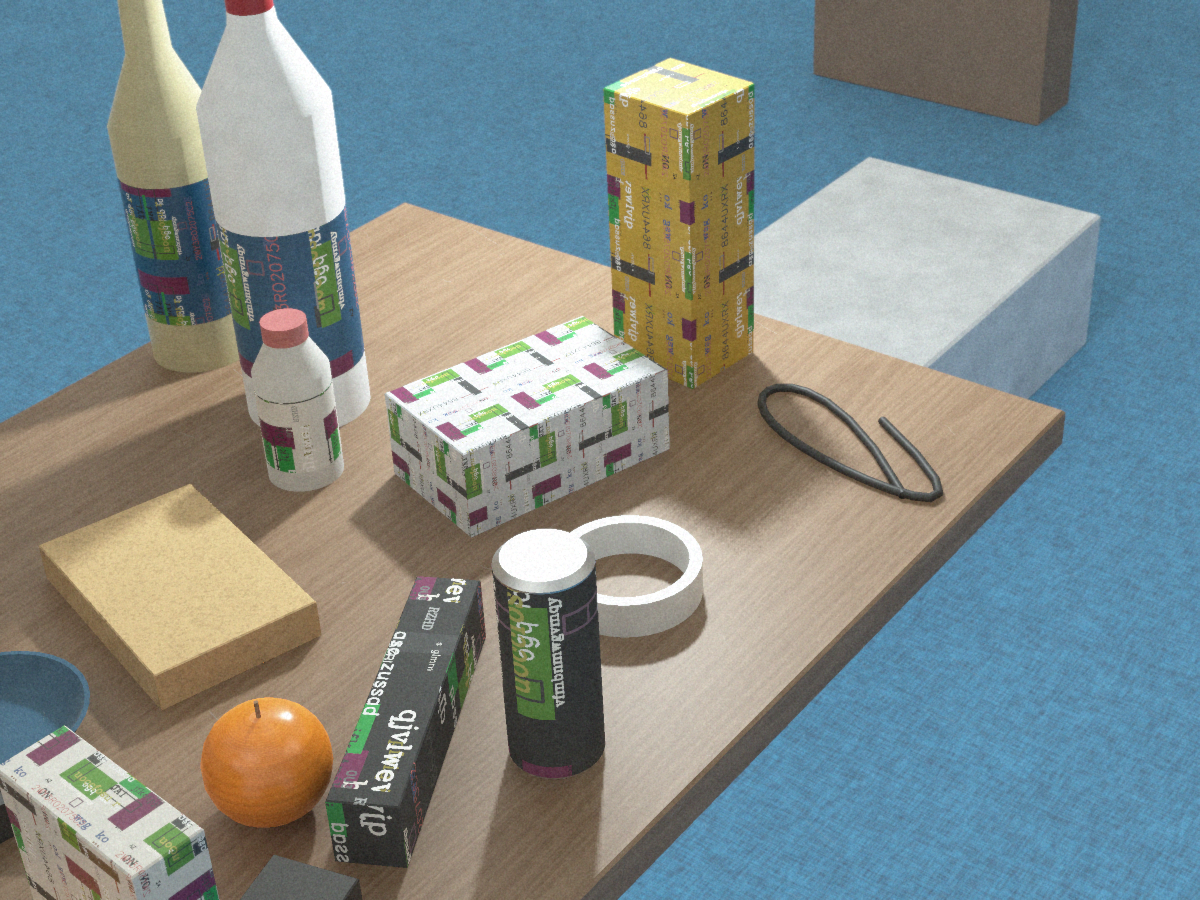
The depth of the point at (626, 180) is 1.27 m.
Of the point at (1083, 487) and the bottle seen at (280, 198), the camera is farther from the point at (1083, 487).
The distance between the camera and the box seen at (528, 423) comes out to 1.17 m.
Of the point at (617, 498) and the point at (598, 710), the camera is closer to the point at (598, 710).
In terms of distance to the camera, between the point at (677, 653) and the point at (896, 404) the larger belongs to the point at (896, 404).
The depth of the point at (262, 472) is 1.25 m.
